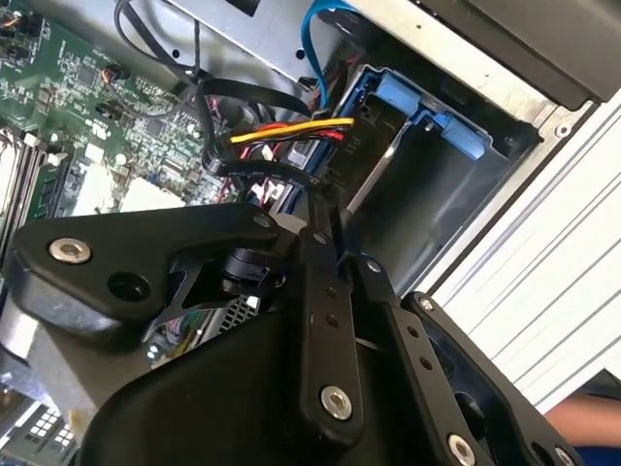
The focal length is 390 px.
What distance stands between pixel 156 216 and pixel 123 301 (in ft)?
0.092

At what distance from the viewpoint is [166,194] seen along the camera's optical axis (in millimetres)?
314

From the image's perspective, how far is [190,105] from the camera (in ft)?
0.932

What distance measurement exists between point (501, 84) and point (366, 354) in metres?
0.103

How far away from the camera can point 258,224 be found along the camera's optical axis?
0.347 ft

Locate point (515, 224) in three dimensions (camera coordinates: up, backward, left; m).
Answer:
(0.007, -0.330, -0.178)

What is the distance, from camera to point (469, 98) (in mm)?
144

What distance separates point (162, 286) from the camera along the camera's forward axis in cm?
7.2

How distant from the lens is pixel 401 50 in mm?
142

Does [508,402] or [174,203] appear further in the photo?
[174,203]

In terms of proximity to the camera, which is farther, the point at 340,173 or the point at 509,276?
the point at 509,276

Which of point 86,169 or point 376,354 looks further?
point 86,169

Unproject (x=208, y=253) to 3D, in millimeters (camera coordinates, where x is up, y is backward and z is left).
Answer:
(-5, -92, 24)

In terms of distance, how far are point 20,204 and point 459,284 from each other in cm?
39.0

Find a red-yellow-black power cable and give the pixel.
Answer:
(291, 131)

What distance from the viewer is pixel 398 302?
0.351ft

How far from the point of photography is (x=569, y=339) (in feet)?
1.221

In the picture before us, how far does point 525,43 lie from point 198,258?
12.2cm
